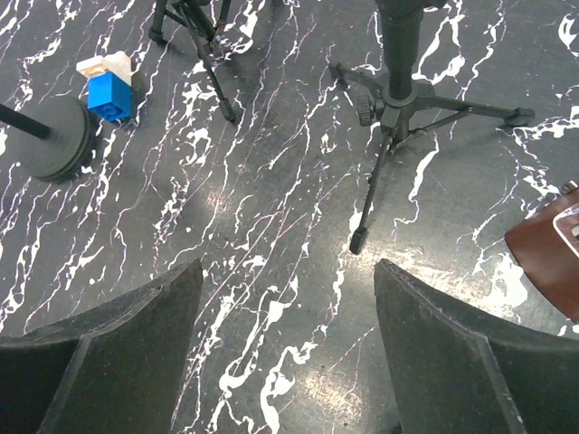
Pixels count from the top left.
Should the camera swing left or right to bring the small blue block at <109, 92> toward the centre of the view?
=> left
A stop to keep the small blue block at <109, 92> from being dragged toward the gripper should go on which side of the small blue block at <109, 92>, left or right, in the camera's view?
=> right
